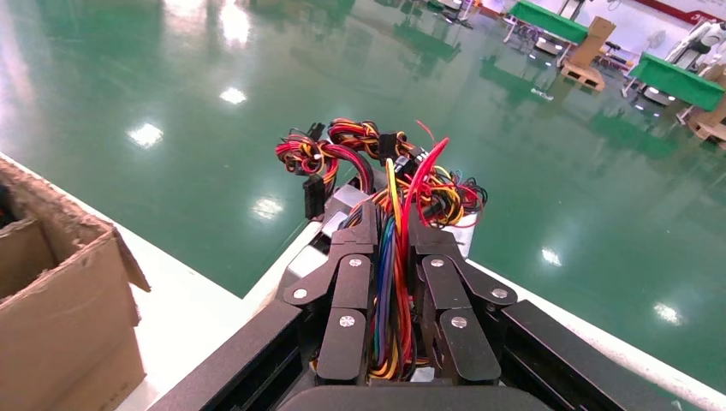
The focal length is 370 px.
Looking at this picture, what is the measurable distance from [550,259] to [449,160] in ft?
2.92

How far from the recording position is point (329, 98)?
8.572ft

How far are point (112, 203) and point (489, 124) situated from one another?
2.76 meters

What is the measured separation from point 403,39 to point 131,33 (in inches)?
105.24

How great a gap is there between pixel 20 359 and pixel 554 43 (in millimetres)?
6381

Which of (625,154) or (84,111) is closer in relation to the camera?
(84,111)

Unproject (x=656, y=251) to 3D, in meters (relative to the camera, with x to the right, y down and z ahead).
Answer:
(1.921, 0.275, 2.442)

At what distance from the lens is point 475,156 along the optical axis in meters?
2.69

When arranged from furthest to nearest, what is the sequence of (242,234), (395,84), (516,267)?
(395,84) > (516,267) > (242,234)

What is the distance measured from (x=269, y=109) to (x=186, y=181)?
2.638 ft

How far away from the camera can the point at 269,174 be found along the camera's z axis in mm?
1844

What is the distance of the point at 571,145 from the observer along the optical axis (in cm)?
334.7

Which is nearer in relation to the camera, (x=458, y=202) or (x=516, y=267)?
(x=458, y=202)

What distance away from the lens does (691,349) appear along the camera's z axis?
184.9 cm

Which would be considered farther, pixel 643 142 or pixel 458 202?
pixel 643 142

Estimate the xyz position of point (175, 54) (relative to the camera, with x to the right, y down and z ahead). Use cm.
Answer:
(-124.0, -101.7, 242.4)

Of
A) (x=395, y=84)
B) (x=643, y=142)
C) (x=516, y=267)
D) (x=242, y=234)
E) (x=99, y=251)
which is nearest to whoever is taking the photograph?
(x=99, y=251)

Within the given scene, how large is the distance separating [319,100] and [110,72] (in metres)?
1.22

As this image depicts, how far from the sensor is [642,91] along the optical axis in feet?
17.09

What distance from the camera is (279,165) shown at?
1.92 m

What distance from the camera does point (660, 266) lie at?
2.33m

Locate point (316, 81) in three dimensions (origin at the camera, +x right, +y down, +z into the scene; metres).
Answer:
(-0.361, -0.939, 2.737)

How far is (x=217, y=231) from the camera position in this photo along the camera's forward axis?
152.3cm
